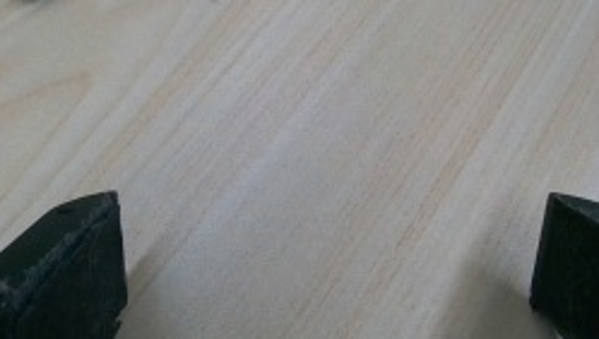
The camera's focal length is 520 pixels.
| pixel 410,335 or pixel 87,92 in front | Pixel 410,335 |
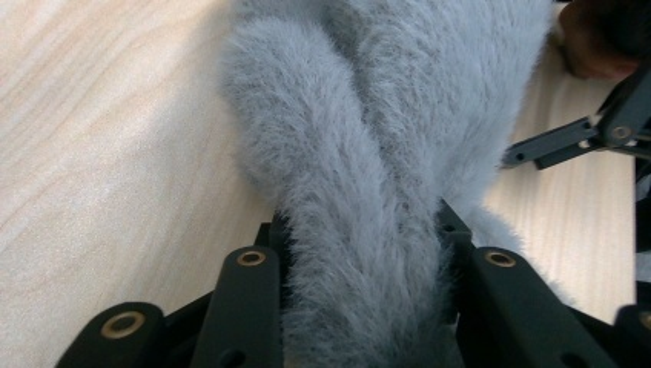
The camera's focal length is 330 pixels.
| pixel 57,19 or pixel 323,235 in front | Pixel 323,235 |
